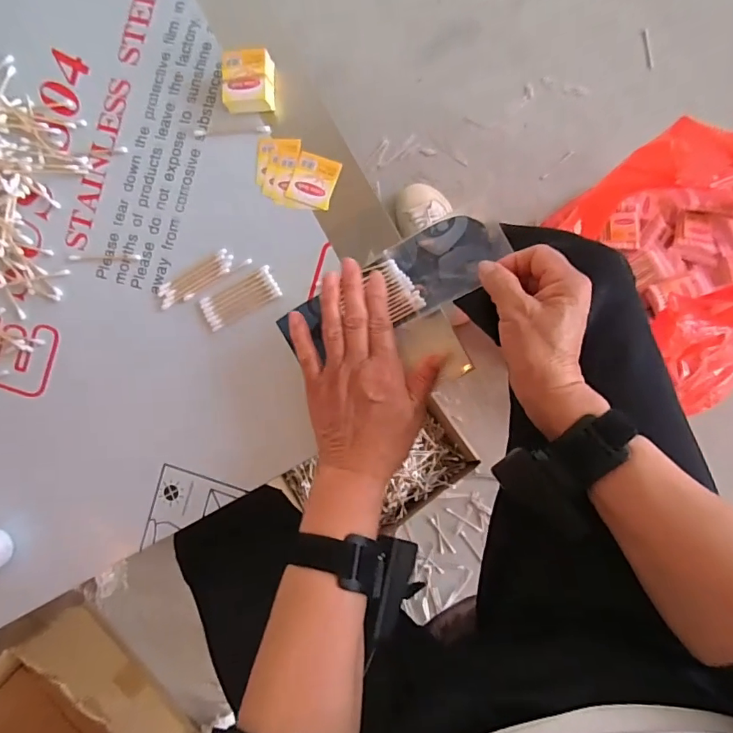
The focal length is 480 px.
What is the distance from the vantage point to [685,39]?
0.830m

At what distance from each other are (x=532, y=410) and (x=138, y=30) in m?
0.498

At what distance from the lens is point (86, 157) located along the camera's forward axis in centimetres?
45.2

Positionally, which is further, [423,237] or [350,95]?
[350,95]

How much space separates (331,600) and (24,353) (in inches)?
14.76

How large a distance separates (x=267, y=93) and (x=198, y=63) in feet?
0.278

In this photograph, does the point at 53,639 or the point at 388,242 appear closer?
the point at 388,242

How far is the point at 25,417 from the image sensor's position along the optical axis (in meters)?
0.449

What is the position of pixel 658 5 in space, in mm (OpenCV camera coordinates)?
(514, -635, 837)

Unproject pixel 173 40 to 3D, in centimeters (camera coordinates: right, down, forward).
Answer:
(-18.2, -30.7, 44.8)

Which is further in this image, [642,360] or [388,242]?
[388,242]

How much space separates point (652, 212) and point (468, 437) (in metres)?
0.453

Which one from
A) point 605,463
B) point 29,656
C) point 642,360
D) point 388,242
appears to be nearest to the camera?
point 605,463

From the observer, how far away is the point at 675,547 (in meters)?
0.270

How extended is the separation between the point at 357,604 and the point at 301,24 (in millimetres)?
978

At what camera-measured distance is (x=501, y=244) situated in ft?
1.308

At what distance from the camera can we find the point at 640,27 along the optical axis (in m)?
0.837

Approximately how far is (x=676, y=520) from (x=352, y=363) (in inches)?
9.01

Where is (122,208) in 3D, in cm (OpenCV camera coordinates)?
(-23.2, -15.0, 45.1)

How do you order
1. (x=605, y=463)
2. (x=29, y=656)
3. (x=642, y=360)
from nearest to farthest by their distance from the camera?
(x=605, y=463) < (x=642, y=360) < (x=29, y=656)

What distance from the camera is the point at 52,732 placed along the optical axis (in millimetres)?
933

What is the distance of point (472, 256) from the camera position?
40.4 cm

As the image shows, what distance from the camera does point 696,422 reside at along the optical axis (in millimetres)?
1002
